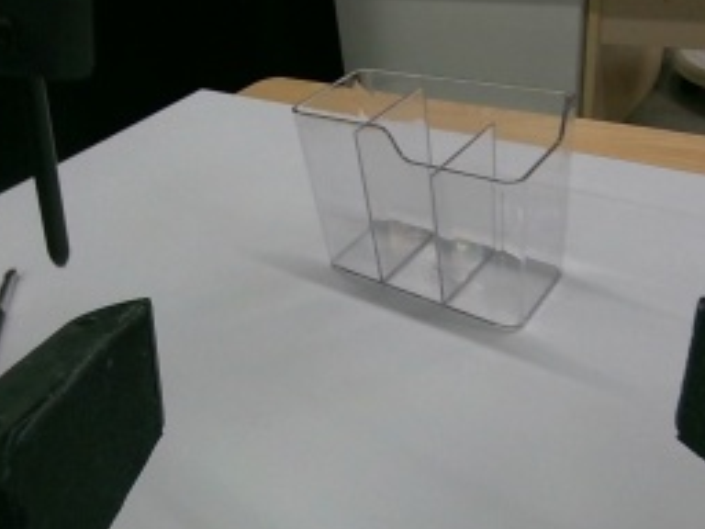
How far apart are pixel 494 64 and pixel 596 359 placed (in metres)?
1.399

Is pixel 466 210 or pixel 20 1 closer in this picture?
pixel 20 1

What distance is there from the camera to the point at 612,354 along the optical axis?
10.80 inches

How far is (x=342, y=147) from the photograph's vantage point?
0.979 feet

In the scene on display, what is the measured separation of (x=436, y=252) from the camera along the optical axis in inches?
11.69

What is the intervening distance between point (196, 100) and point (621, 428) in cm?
54.9

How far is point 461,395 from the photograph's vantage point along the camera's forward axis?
27.1cm

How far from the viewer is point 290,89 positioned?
675mm

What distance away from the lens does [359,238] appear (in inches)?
13.05

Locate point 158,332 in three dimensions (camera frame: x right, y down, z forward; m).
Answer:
(-0.112, 0.039, 0.344)

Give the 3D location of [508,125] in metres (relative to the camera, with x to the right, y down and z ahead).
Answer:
(0.077, -0.068, 0.296)

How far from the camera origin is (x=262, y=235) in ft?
1.342

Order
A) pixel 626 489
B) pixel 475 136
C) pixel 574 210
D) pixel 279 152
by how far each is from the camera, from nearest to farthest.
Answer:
pixel 626 489 < pixel 475 136 < pixel 574 210 < pixel 279 152

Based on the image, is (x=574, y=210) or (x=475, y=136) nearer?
(x=475, y=136)

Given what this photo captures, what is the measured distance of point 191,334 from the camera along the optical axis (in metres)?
0.336

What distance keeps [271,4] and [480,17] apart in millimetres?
526

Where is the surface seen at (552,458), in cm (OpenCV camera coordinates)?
(8.1, 7.8, 23.6)

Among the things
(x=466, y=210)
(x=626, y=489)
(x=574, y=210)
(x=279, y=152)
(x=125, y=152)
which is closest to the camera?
(x=626, y=489)

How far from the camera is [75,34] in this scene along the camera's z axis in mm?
170

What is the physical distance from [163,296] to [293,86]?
38.2 centimetres

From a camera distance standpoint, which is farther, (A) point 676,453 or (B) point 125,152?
(B) point 125,152

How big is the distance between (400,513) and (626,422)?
10.1 centimetres

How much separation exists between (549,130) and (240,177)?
27.1 centimetres
